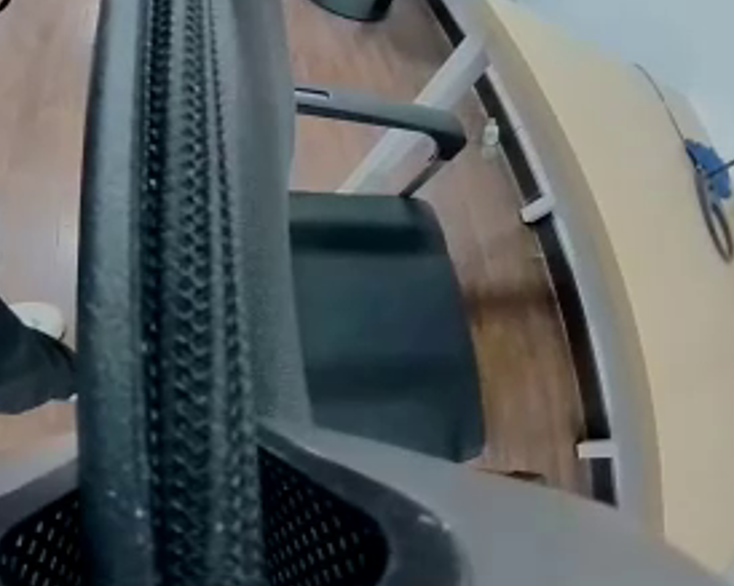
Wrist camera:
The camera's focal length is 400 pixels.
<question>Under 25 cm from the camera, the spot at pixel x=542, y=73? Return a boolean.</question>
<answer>False</answer>
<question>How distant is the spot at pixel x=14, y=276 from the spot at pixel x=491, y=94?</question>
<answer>203.1 cm</answer>
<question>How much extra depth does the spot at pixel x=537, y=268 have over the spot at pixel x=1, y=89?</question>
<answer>94.2 cm</answer>
